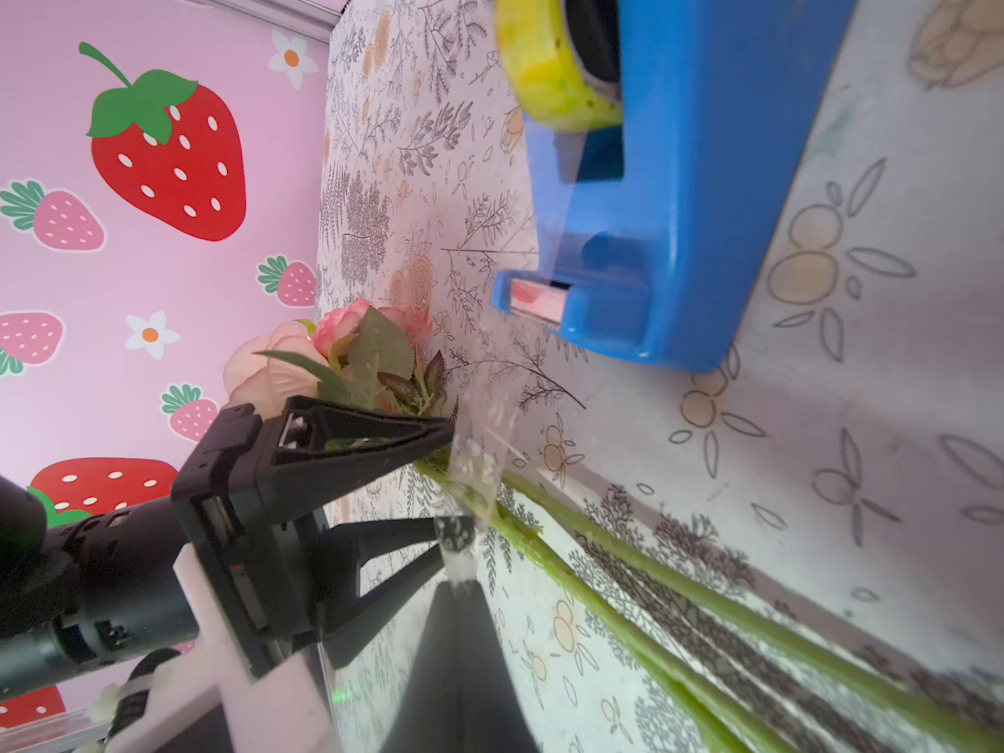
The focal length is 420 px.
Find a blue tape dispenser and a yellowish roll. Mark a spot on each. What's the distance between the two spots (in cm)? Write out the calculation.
Blue tape dispenser: pixel (662, 192), depth ~ 8.7 cm
Yellowish roll: pixel (557, 98), depth ~ 8.9 cm
Offset in the image plane ~ 2.9 cm
Depth offset = 8.9 - 8.7 = 0.2 cm
Total distance = sqrt(offset in the image plane**2 + depth offset**2) = sqrt(2.9**2 + 0.2**2) = 2.9 cm
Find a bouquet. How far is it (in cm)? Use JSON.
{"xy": [348, 359], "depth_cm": 26.0}
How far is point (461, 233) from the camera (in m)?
0.23
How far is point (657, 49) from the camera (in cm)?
7.8
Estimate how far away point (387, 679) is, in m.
0.33
